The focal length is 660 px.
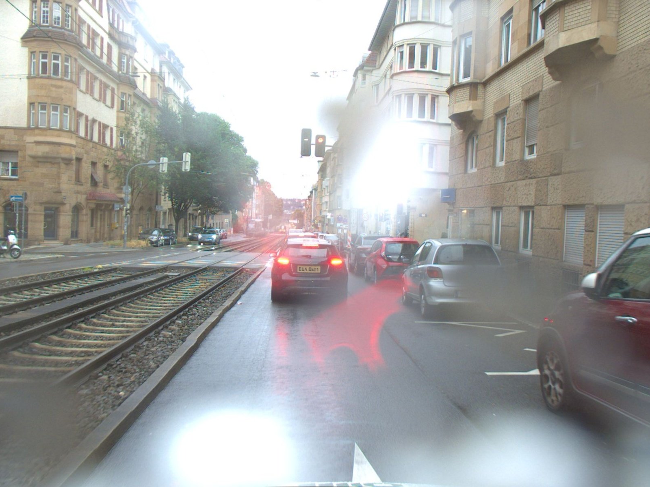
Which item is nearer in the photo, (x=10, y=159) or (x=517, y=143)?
(x=517, y=143)

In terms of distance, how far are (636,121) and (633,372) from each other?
34.5 ft

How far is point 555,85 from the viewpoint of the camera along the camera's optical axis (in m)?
18.2

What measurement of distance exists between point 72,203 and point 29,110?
6699 mm

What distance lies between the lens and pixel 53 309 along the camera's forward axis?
11492 mm

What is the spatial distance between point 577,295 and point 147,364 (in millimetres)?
4546

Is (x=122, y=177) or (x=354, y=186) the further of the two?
(x=354, y=186)

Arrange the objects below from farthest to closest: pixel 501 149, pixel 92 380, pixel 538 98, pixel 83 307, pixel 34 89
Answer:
1. pixel 34 89
2. pixel 501 149
3. pixel 538 98
4. pixel 83 307
5. pixel 92 380

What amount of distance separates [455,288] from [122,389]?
7621 millimetres

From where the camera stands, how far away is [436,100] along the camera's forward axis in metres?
45.2

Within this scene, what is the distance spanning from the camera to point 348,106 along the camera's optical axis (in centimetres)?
7942

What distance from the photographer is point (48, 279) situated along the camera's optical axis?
746 inches

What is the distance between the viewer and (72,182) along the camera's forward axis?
4649cm

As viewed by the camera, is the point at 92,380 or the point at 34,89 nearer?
the point at 92,380

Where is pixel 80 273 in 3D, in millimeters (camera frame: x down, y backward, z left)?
(906, -20381, 7630)

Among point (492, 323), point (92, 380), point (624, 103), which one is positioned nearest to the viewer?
point (92, 380)

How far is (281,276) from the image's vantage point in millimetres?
14581

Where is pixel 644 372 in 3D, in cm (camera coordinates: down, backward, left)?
(84, -450, -217)

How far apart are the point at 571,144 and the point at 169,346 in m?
12.7

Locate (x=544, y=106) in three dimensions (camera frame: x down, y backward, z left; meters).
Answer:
(-3.75, -18.96, -6.31)

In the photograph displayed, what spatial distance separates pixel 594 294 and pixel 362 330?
562 centimetres

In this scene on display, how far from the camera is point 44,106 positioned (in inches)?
1718

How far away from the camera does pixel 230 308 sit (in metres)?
13.0
